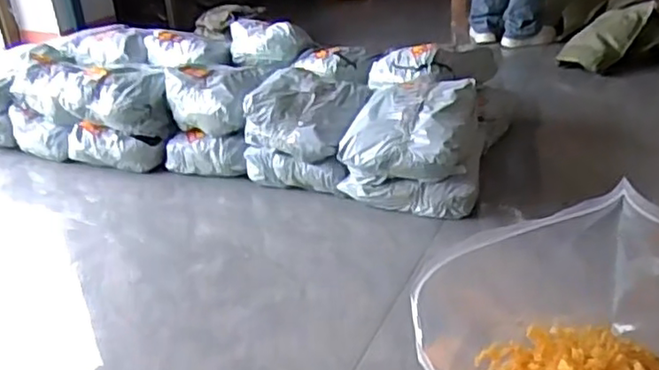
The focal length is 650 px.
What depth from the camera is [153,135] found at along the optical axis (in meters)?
1.878

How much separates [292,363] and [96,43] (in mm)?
1470

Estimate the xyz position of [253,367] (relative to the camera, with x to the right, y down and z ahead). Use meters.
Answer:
(-0.139, 0.336, 1.196)

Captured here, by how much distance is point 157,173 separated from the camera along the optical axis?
191.0cm

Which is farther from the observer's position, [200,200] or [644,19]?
[644,19]

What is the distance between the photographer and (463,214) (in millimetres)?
1612

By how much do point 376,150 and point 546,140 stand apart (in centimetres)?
149.0

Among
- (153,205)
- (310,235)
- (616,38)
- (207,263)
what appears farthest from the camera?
(616,38)

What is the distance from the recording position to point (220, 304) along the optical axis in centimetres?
138.4

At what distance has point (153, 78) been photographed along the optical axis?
1834mm

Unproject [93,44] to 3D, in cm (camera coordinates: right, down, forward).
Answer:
(-79.6, -47.4, 219.8)

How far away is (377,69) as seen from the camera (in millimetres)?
1895

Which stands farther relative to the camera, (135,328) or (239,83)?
(239,83)

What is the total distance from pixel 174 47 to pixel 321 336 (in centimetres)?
125.0

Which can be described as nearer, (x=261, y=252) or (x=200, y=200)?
(x=261, y=252)

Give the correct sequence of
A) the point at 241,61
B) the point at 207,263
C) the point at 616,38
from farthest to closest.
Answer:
the point at 616,38, the point at 241,61, the point at 207,263

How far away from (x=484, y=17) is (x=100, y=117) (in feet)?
5.636

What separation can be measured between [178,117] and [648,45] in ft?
5.927

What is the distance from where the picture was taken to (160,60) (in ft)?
7.019

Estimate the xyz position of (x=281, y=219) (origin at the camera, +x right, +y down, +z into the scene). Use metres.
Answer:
(-0.126, 0.091, 1.704)

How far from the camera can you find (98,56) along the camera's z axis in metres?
2.166

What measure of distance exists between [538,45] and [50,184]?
2009 millimetres

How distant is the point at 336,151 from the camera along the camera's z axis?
65.69 inches
